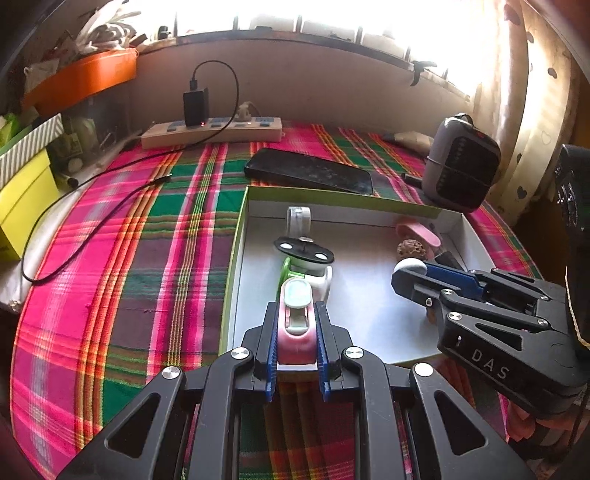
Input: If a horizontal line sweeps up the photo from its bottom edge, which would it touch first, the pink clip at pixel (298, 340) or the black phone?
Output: The pink clip.
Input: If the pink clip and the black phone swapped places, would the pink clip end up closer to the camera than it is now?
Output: No.
